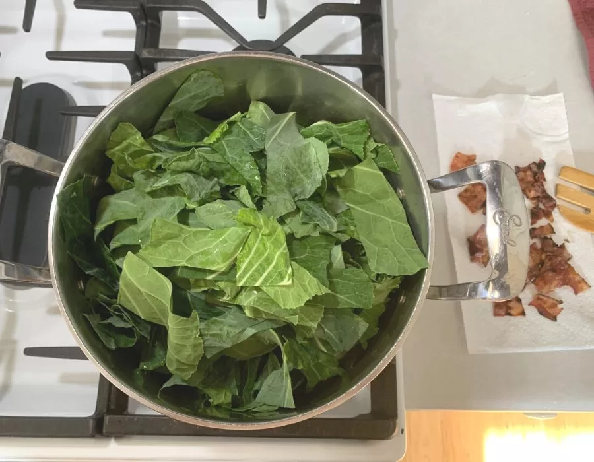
> Work out how far the green leaf at x=381, y=221 is from the pot rim at x=243, y=424. (Unit: millimetres) Just the number.
181
> Guess how far the pot rim at x=243, y=424 is from the lens. (Unit: millimetres) Just the number.
489
> Is the distance from the camera to the green leaf at x=381, y=221 smaller than the distance from the camera to pixel x=506, y=72? Reply YES or NO.
YES
> closer one? pixel x=370, y=165 / pixel x=41, y=42
pixel x=370, y=165
> For this image, determine the depth of the pot handle at x=497, y=233. (Unit: millimetres) Just the number.
503
> how far is it the pot handle at x=497, y=233 to pixel x=219, y=237
(Unit: millimetres) Just the number.
199
> From this vantage point, how far off is pixel x=219, y=237? (Unit: millimetres) Just the number.
518
